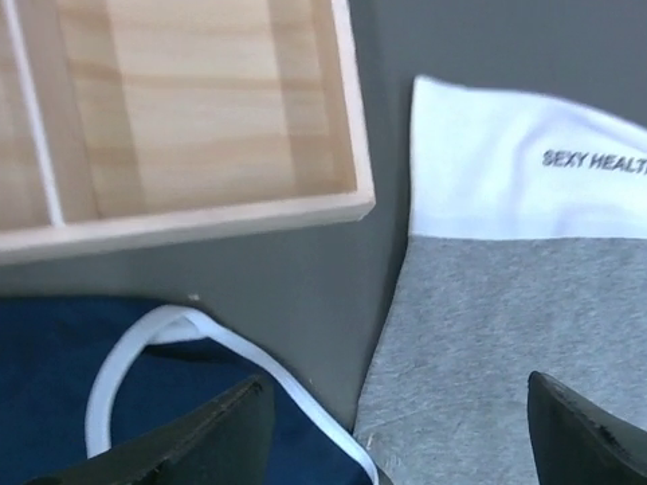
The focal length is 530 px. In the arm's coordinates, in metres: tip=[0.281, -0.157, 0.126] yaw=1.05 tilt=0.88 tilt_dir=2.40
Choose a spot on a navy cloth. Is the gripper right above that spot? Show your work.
Navy cloth: pixel (31, 352)
Spot straight below the gripper: (345, 354)
Gap right in the image ≈ -0.134 m
Gap up in the image ≈ 0.004 m
Image right, in the arm's axes = (cos(yaw), sin(yaw)) = (cos(1.05), sin(1.05)) = (0.498, 0.867)
Image up, in the arm's axes = (-sin(yaw), cos(yaw)) = (-0.867, 0.498)
Move = gap right × image right + gap up × image up = -0.134 × (0.498, 0.867) + 0.004 × (-0.867, 0.498) = (-0.070, -0.114) m
Goal = tip + move = (0.281, -0.157) + (-0.070, -0.114) = (0.211, -0.271) m
Distance to move = √((-0.070)² + (-0.114)²) = 0.134 m
Lined up (within 0.02 m)? 0.134 ≥ 0.02, so no
